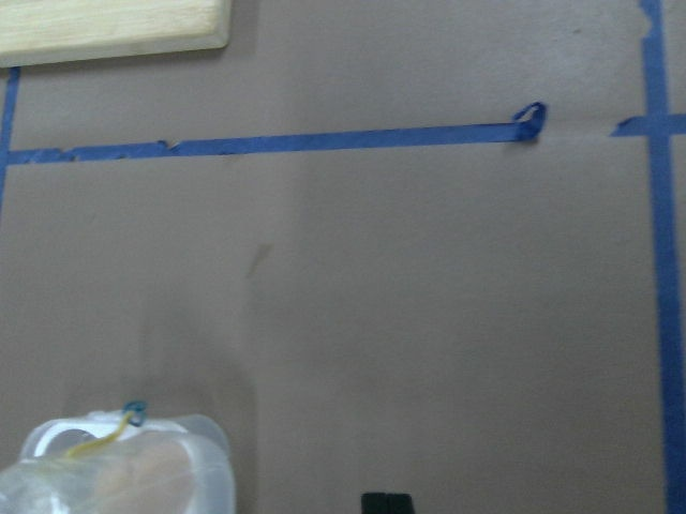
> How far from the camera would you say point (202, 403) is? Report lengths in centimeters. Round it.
27 cm
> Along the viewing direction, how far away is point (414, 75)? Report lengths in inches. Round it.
11 in
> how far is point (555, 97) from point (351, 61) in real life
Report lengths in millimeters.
112 mm
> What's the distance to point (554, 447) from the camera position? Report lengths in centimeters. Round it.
23 cm
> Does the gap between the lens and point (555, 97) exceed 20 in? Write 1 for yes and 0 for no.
0
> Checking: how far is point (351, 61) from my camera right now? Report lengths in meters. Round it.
0.28 m
